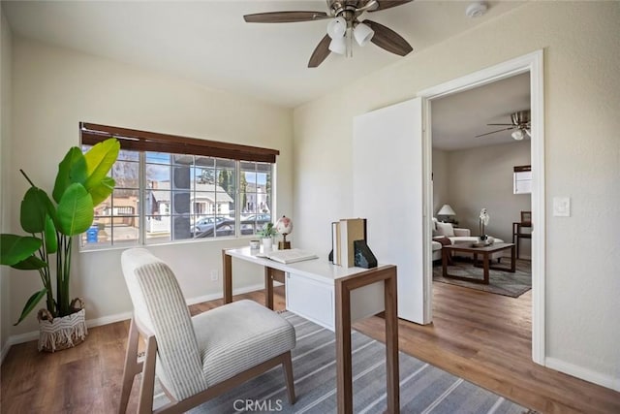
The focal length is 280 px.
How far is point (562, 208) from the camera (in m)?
1.872
